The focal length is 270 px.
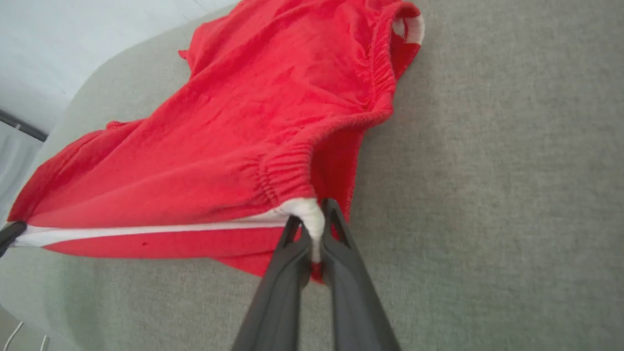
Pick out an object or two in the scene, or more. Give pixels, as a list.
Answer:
- elastic waistband (308, 214)

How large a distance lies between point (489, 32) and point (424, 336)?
0.189 meters

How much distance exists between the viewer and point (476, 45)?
174 millimetres

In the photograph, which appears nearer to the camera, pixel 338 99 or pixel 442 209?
pixel 442 209

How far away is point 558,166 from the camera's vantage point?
129 millimetres

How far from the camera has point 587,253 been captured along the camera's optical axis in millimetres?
114

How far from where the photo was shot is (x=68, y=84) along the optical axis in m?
0.971

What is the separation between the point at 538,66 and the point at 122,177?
312 millimetres

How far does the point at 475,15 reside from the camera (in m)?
0.186

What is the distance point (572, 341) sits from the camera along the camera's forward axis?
0.108m

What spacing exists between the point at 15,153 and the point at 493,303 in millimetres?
1957

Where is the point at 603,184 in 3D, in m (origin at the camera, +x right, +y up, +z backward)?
(0.135, -0.004, -0.119)

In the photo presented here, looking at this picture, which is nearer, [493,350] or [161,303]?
[493,350]

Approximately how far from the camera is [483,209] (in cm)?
13.7

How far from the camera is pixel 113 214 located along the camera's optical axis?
193 millimetres

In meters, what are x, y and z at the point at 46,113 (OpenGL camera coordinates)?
(-1.212, 0.284, -1.225)

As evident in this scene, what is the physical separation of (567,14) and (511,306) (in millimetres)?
178

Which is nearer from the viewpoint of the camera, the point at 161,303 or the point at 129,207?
the point at 129,207
